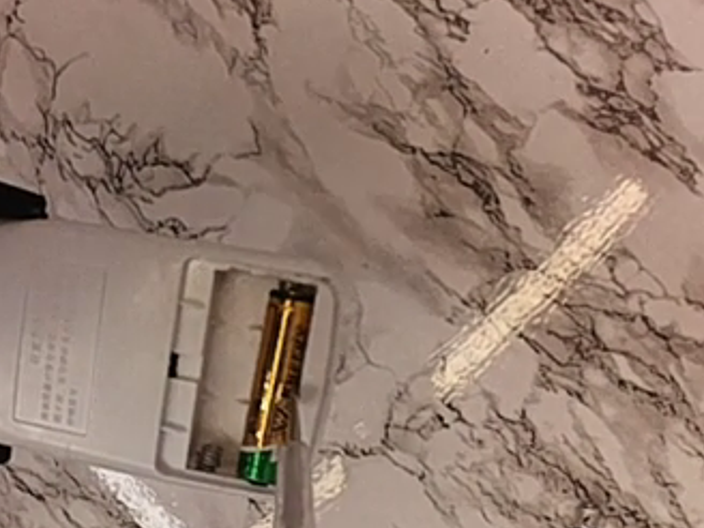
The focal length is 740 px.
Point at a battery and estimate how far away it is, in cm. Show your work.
Pixel: (288, 301)
Endpoints: (257, 484), (295, 284)
Apparent size = √((295 − 257)² + (484 − 284)²) = 204 px
Actual size ≈ 4.5 cm
Distance from the camera = focal length × actual size ÷ apparent size = 740 × 4.5 ÷ 204 = 16.3 cm
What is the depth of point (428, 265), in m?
0.300
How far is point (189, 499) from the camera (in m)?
0.309
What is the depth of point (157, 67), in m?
0.328
